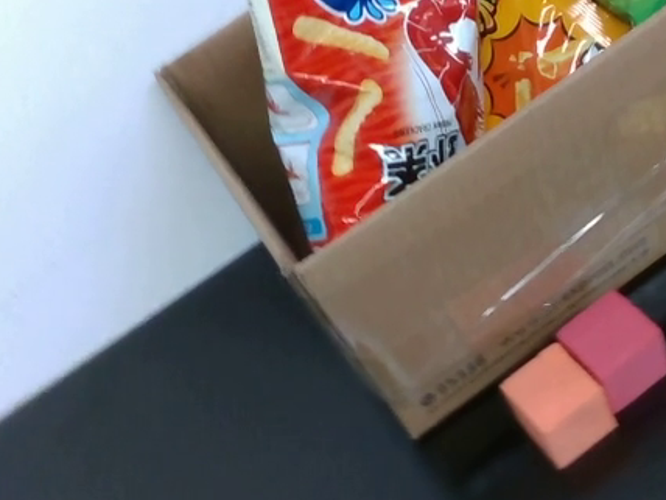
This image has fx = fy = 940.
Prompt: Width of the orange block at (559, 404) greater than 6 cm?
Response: no

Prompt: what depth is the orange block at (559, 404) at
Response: roughly 17.4 in

